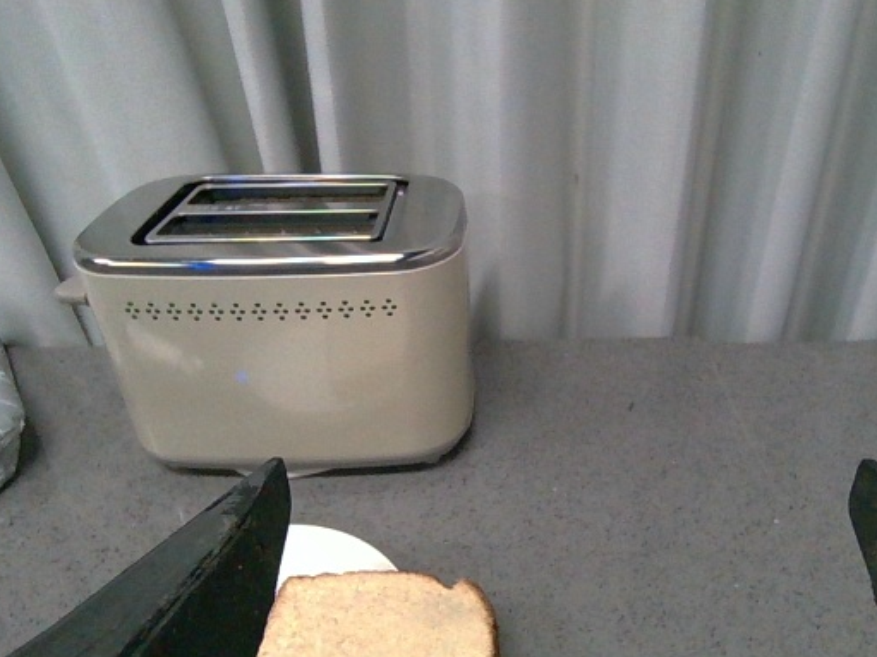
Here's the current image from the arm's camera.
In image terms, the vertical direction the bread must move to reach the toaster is up.
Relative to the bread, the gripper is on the right.
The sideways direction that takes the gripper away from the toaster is right.
